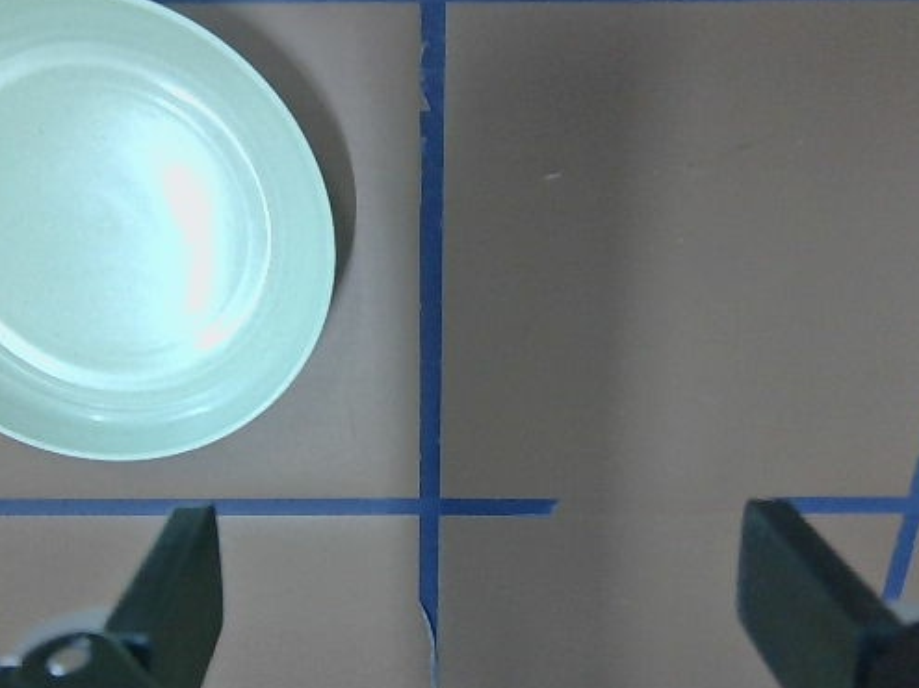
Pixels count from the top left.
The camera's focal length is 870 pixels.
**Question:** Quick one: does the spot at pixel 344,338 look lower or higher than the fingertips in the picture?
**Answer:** higher

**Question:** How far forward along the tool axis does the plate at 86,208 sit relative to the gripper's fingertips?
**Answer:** 21.2 centimeters

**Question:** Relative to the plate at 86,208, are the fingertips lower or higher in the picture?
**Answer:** lower

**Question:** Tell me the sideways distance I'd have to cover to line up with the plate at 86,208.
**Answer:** 15.4 centimeters left

